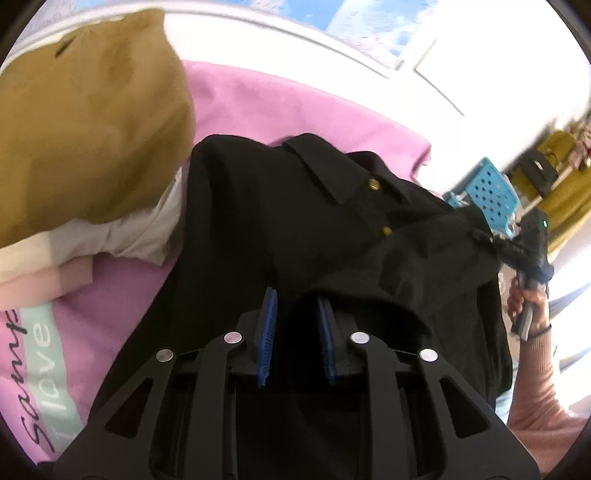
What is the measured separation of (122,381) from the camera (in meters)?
0.083

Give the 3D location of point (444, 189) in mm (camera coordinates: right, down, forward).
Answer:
(569, -191, 724)

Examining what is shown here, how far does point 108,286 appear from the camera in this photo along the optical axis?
0.382ft

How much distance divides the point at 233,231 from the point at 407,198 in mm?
252

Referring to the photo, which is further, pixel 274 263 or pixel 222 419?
pixel 274 263

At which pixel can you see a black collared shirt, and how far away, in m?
(295, 221), 0.199 m

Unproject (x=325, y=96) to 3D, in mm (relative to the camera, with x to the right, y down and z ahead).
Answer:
(47, -218, 296)

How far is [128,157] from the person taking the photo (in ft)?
0.274

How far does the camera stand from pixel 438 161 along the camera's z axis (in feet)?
1.798

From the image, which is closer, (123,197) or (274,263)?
(123,197)

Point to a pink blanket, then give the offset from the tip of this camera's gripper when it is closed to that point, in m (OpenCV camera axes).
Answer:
(277,103), offset (-0.025, -0.224, 0.148)

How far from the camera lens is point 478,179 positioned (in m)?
0.631

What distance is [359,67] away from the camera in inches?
10.60

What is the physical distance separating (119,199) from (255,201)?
0.112 metres

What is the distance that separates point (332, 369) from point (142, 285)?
0.135m

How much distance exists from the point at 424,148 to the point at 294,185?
0.423 m

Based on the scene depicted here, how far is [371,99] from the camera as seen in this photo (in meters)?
0.332

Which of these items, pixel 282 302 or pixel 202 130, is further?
pixel 202 130

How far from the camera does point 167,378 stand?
5.4 cm
